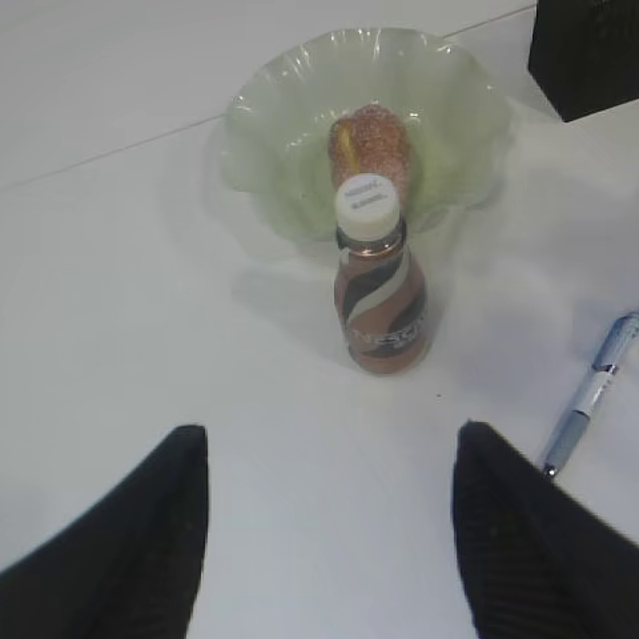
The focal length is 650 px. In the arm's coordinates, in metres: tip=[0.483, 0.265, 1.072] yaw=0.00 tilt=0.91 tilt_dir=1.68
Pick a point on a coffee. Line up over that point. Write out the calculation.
Coffee: pixel (381, 286)
Going straight down, the gripper lands at: (394, 620)
Offset right in the picture ~ 0.006 m
Offset up in the picture ~ 0.153 m
Picture right, in the arm's axes = (cos(yaw), sin(yaw)) = (cos(0.00), sin(0.00)) = (1.000, 0.000)
Picture up, in the arm's axes = (-sin(yaw), cos(yaw)) = (0.000, 1.000)
Move = offset right * picture right + offset up * picture up = 0.006 * (1.000, 0.000) + 0.153 * (0.000, 1.000) = (0.006, 0.153) m
Target = tip + move = (0.483, 0.265) + (0.006, 0.153) = (0.489, 0.418) m
Length of the move = sqrt(0.006**2 + 0.153**2) = 0.153 m
Lined up before the move (within 0.02 m)? 0.153 >= 0.02, so no
